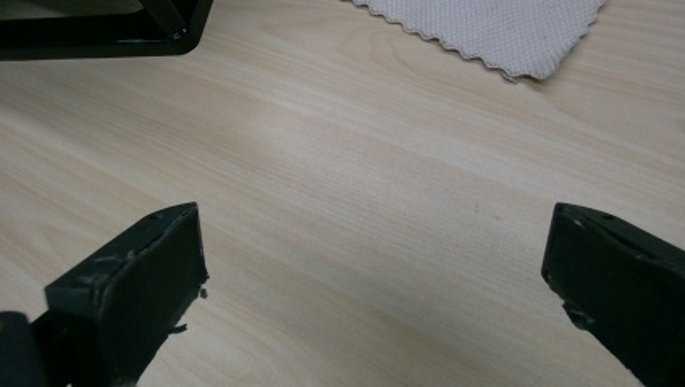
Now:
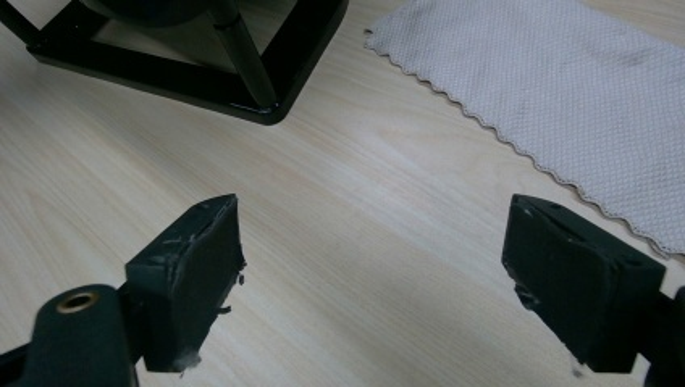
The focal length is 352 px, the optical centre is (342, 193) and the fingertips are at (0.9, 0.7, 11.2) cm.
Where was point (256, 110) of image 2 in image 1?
[162, 40]
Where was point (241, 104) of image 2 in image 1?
[142, 38]
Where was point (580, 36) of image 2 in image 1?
out of view
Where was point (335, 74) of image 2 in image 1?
out of view
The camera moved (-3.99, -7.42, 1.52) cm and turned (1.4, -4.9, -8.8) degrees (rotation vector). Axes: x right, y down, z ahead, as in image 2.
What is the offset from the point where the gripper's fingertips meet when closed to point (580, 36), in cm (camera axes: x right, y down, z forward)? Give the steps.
Same point in image 1: out of view, so can't triangulate
Estimated depth ≈ 24.2 cm
Right of the camera ≈ 16.6 cm
Down from the camera ≈ -10.9 cm
From the fingertips = (right, down, depth) - fingertips = (16.6, -10.9, 24.2) - (0.9, 0.7, 11.2) = (15.7, -11.6, 13.0) cm
Would closing now pinch that exact spot? no
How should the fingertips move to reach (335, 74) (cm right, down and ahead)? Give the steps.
Same point in image 1: out of view, so can't triangulate
Estimated depth ≈ 25.9 cm
Right of the camera = (x - centre x) * depth / focal length = (335 - 342) * 25.9 / 352 = -0.5 cm
Down from the camera = (y - centre y) * depth / focal length = (74 - 193) * 25.9 / 352 = -8.8 cm
From the fingertips = (right, down, depth) - fingertips = (-0.5, -8.8, 25.9) - (0.9, 0.7, 11.2) = (-1.4, -9.5, 14.7) cm
Would closing now pinch that exact spot? no
